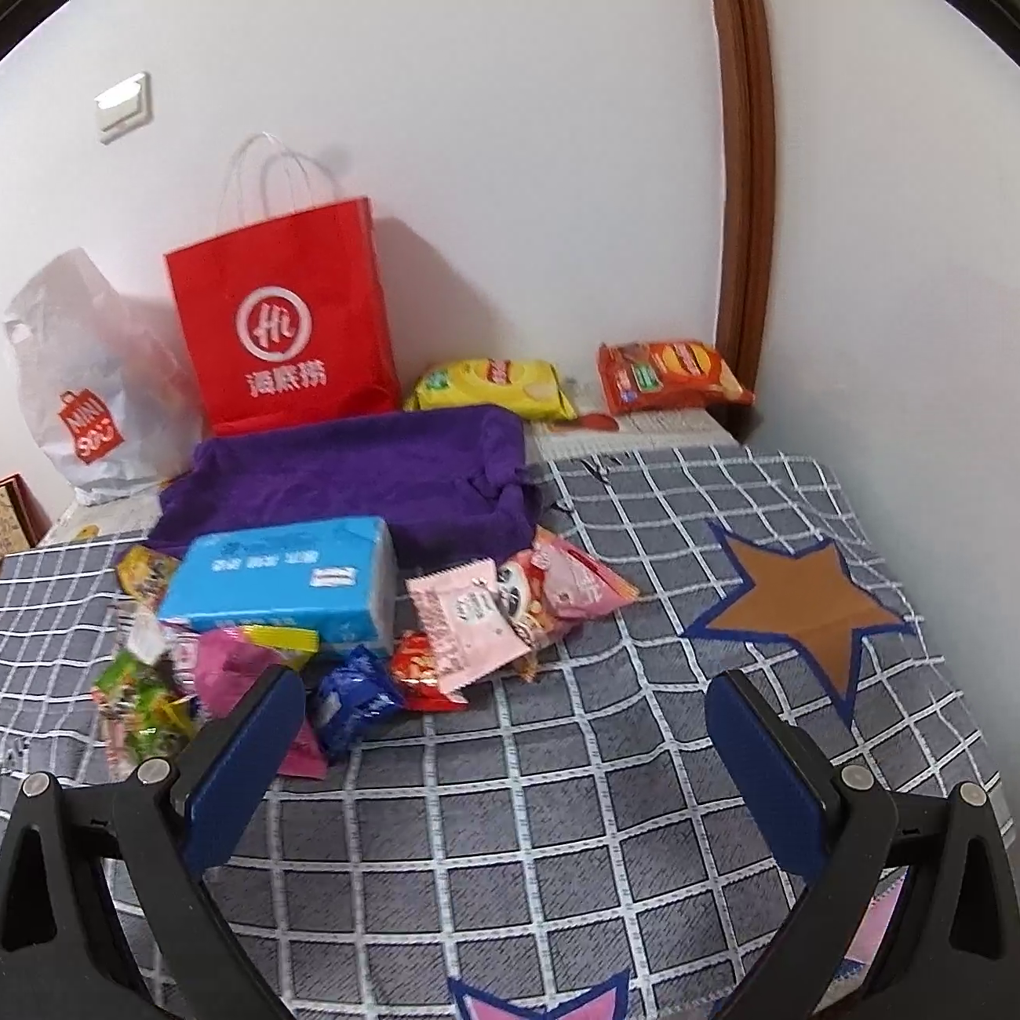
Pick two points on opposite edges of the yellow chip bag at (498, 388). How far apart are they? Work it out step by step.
Real size ≈ 17.2 cm
Edges: (414, 384), (564, 392)
Size in pixels = √((564 − 414)² + (392 − 384)²) = 150 px
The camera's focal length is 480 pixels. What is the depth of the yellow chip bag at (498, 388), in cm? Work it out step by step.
Depth = focal length × real size / size in pixels = 480 × 17.2 / 150 = 55.0 cm
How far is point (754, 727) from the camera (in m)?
0.079
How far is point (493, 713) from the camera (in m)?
0.262
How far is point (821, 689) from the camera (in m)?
0.240
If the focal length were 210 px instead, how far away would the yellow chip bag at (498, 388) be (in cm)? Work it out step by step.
Depth = focal length × real size / size in pixels = 210 × 17.2 / 150 = 24.1 cm
